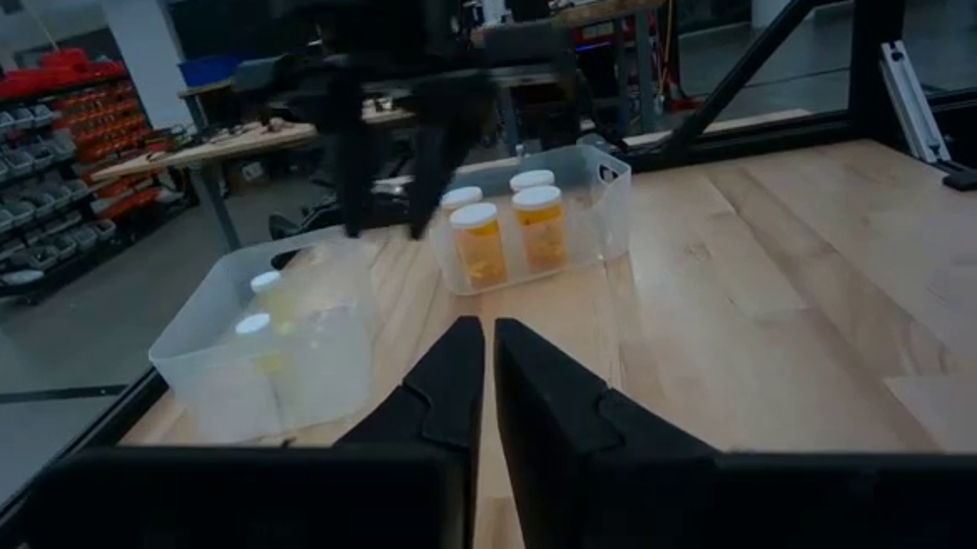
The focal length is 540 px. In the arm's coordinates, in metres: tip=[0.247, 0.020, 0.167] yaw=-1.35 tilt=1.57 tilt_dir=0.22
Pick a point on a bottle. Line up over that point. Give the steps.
Bottle: at (536, 201)
Spot straight below the gripper: below the picture
Gap right in the picture ≈ 0.056 m
Gap up in the picture ≈ 0.396 m
Picture right, in the arm's axes = (cos(yaw), sin(yaw)) = (cos(-1.35), sin(-1.35)) = (0.219, -0.976)
Picture up, in the arm's axes = (-sin(yaw), cos(yaw)) = (0.976, 0.219)
Move = gap right × picture right + gap up × picture up = 0.056 × (0.219, -0.976) + 0.396 × (0.976, 0.219) = (0.399, 0.032) m
Target = tip + move = (0.247, 0.020) + (0.399, 0.032) = (0.646, 0.052) m
Length of the move = √(0.399² + 0.032²) = 0.400 m
Lined up before moving (within 0.02 m)? 0.400 ≥ 0.02, so no
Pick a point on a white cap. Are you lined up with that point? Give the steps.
White cap: at (478, 214)
Spot straight below the gripper: below the picture
Gap right in the picture ≈ 0.001 m
Gap up in the picture ≈ 0.391 m
Picture right, in the arm's axes = (cos(yaw), sin(yaw)) = (cos(-1.35), sin(-1.35)) = (0.219, -0.976)
Picture up, in the arm's axes = (-sin(yaw), cos(yaw)) = (0.976, 0.219)
Move = gap right × picture right + gap up × picture up = 0.001 × (0.219, -0.976) + 0.391 × (0.976, 0.219) = (0.382, 0.085) m
Target = tip + move = (0.247, 0.020) + (0.382, 0.085) = (0.629, 0.105) m
Length of the move = √(0.382² + 0.085²) = 0.391 m
Lined up (within 0.02 m)? 0.391 ≥ 0.02, so no
